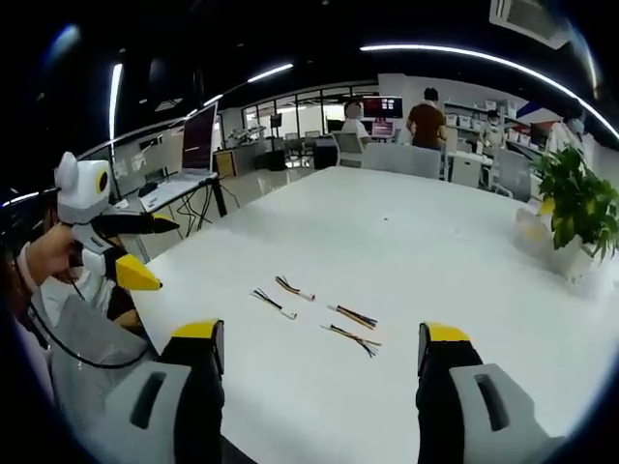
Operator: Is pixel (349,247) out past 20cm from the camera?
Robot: Yep.
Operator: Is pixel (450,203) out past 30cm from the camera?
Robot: Yep.
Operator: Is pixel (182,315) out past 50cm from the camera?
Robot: Nope.
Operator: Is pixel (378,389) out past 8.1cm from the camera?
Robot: Yep.
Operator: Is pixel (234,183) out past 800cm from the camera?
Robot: Nope.
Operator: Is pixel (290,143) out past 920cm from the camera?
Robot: Nope.
